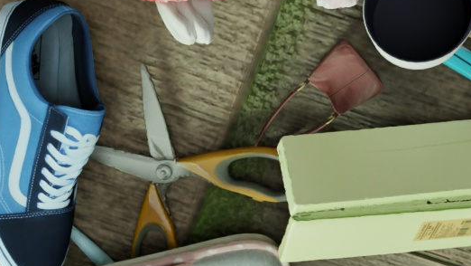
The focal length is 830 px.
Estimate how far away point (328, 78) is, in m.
0.689
